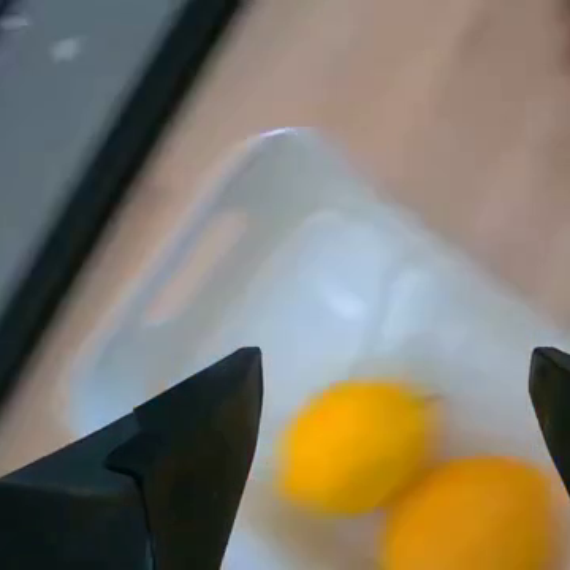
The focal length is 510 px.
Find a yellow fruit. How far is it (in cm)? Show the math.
Pixel: (469, 523)
Edges: (390, 513), (551, 513)
Size in pixels = 551 - 390 = 161 px
Physical size ~ 5.9 cm
Distance from the camera = focal length * physical size / size in pixels = 510 * 5.9 / 161 = 18.7 cm
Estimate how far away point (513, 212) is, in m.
0.245
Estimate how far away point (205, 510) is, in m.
0.075
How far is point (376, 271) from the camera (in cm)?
25.0
